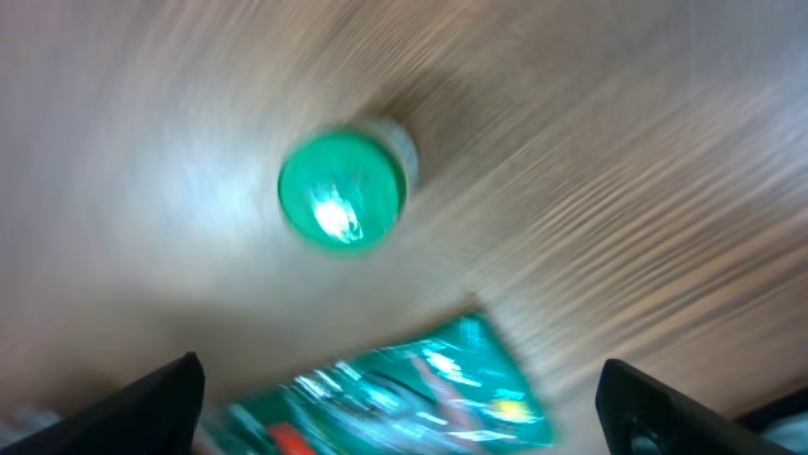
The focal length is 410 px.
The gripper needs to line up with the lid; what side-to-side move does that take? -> Should be 0.030 m to the left.
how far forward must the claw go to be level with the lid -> 0.126 m from the fingertips.
